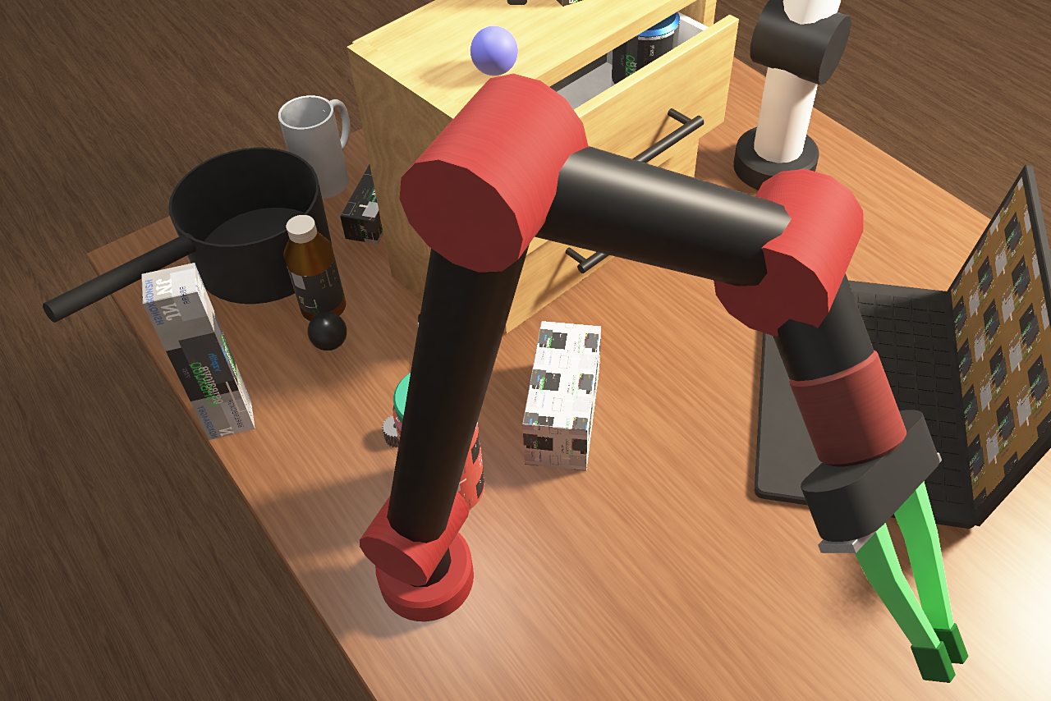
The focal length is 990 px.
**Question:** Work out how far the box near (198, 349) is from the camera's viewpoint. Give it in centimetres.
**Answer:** 92.3 centimetres

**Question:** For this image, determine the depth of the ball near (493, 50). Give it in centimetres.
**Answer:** 86.1 centimetres

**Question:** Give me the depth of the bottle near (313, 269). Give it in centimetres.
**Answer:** 106.1 centimetres

